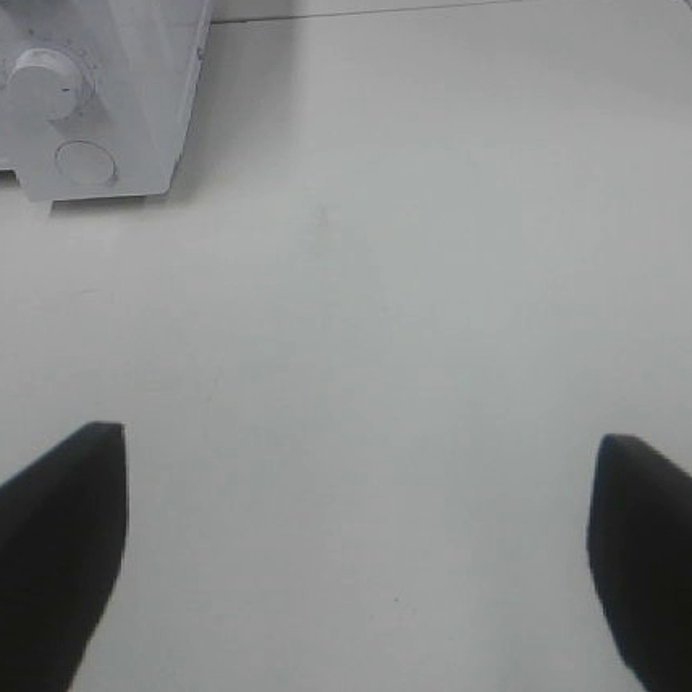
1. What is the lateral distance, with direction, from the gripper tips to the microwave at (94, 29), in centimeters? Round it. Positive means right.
-14
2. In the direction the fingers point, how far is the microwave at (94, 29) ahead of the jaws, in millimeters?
366
